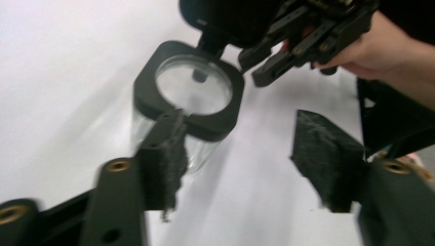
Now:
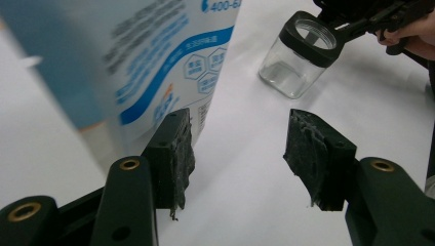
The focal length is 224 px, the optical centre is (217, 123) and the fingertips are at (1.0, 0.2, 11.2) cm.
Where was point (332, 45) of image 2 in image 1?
[229, 92]
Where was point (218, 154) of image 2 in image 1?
out of view
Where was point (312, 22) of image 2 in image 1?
[192, 57]
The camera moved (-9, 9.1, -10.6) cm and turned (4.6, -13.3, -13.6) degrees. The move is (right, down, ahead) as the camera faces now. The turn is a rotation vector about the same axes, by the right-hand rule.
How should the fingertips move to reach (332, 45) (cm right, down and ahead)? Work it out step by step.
In image 1: (229, 92)
Lens distortion: small
With the camera's turn undone = (229, 92) rotated by (-4.6, 13.3, 13.6) degrees = (287, 119)
Disparity in y = 119 − 45 = 74 px
Pixels from centre = 119 − 123 = -4 px
Depth = (focal length × move down − pixels from centre × move ahead) / disparity = (224 × 9.1 − (-4) × (-10.6)) / 74 = (2038.4 − 42.4) / 74 = 1996 / 74 = 27.0 cm
Right of the camera ≈ 14.1 cm
Down from the camera ≈ -9.5 cm
From the fingertips = (right, down, depth) − fingertips = (14.1, -9.5, 27.0) − (1.0, 0.2, 11.2) = (13.1, -9.7, 15.8) cm
Between the fingers? no
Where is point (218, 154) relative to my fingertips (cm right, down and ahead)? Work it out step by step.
In image 1: out of view, so can't triangulate
Depth ≈ 23.8 cm
Right of the camera = (x − centre x) × depth / focal length = (218 − 217) × 23.8 / 224 = 0.1 cm
Down from the camera = (y − centre y) × depth / focal length = (154 − 123) × 23.8 / 224 = 3.3 cm
From the fingertips = (right, down, depth) − fingertips = (0.1, 3.3, 23.8) − (1.0, 0.2, 11.2) = (-0.9, 3.1, 12.6) cm
Between the fingers? no
